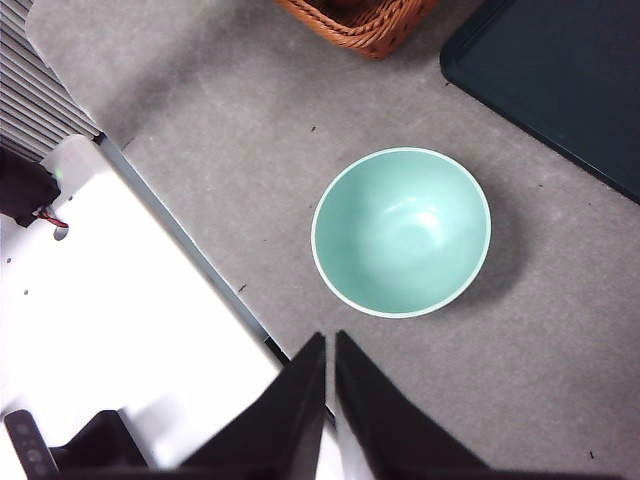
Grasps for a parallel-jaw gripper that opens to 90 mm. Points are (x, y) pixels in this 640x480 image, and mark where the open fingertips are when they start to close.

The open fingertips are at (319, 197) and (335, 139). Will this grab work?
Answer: No

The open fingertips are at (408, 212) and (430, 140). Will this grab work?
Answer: Yes

